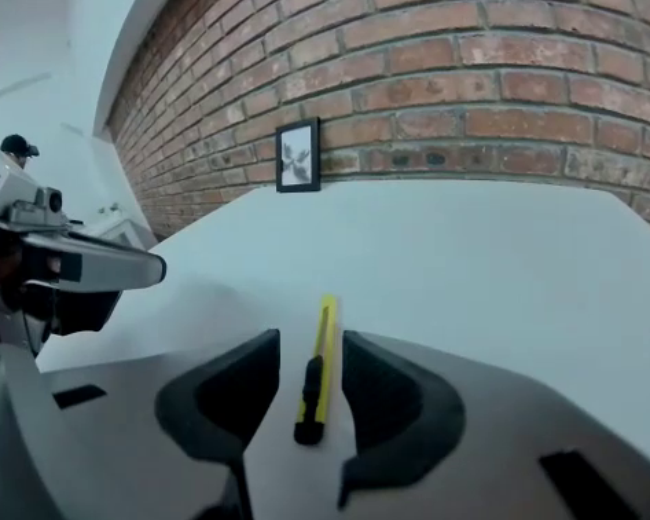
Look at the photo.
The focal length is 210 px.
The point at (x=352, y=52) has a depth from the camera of 25 centimetres.
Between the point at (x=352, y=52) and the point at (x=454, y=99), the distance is 19 centimetres.
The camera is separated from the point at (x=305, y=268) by 22 centimetres.
